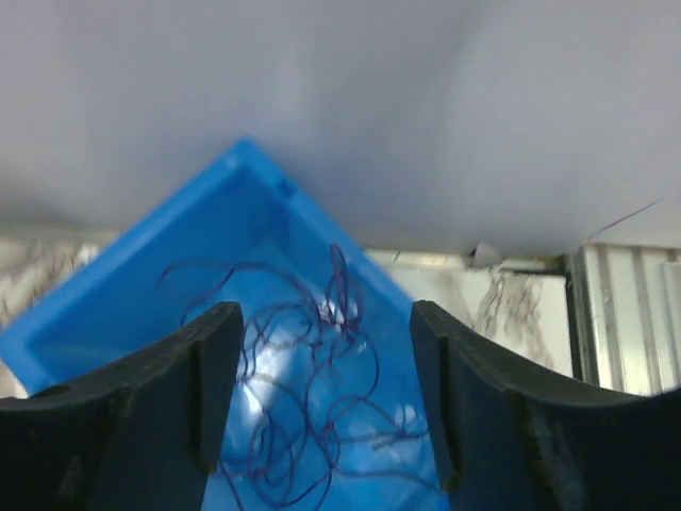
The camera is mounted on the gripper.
[request] Pixel x=596, y=291 from pixel x=359, y=55, distance, in millimetres? A rough figure will do.
[reply] 277 mm.
[request] what is distance of pixel x=78, y=114 to the camera
Give it in millimetres. A rough figure will do.
[reply] 201 mm.
[request] In this picture, how far from the camera is pixel x=218, y=450, in millimetres? A rough figure will do.
[reply] 120 mm.
[request] How far does pixel x=197, y=43 lie from the point of view of this shot, in millimetres? A rough figure will do.
[reply] 155 mm.
[request] Pixel x=371, y=277 and pixel x=359, y=55: which is further from the camera?
[reply] Pixel x=371, y=277.
